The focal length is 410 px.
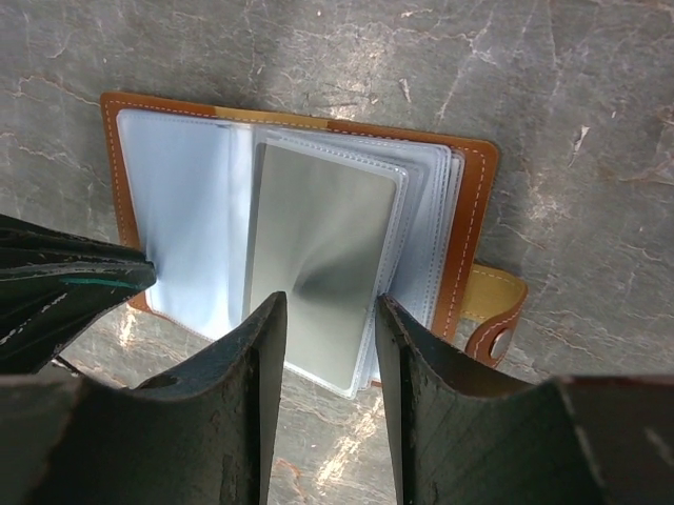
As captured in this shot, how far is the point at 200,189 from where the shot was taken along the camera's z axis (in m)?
0.166

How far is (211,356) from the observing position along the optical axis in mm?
90

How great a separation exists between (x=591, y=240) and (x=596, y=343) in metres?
0.038

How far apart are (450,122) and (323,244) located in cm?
6.0

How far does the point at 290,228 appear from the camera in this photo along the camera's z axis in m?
0.154

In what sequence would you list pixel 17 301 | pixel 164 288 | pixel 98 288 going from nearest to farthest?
1. pixel 17 301
2. pixel 98 288
3. pixel 164 288

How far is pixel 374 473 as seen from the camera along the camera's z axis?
19.7 centimetres

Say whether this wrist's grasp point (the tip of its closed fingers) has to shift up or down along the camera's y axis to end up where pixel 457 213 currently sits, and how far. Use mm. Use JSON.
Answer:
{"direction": "up", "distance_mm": 31}

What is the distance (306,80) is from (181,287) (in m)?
0.107

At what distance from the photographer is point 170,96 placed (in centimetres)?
16.6

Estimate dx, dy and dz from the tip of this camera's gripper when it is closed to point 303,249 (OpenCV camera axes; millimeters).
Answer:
(-10, -19, 4)

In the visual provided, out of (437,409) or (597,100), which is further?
(597,100)

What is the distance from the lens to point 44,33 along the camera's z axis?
176 mm

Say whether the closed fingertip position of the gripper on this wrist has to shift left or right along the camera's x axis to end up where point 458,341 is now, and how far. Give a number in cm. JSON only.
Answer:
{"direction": "right", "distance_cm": 5.0}

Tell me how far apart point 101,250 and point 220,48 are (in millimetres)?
95

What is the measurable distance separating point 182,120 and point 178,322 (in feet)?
0.318

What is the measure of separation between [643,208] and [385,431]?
134 millimetres

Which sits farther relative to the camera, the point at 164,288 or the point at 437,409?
the point at 164,288

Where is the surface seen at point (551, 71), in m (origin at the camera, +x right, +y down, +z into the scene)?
(0.064, -0.054, 0.121)

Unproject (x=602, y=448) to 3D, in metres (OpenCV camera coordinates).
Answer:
(0.020, 0.015, 0.031)

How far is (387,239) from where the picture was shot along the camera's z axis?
0.139 metres

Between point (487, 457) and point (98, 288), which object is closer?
point (487, 457)

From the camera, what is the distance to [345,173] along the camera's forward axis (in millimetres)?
138

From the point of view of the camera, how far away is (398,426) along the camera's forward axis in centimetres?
9.6

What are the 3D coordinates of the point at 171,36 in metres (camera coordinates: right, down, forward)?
(-0.063, -0.084, 0.157)

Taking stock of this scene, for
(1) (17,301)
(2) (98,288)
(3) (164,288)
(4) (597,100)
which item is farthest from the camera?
(3) (164,288)

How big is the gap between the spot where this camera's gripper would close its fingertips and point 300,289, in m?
0.016
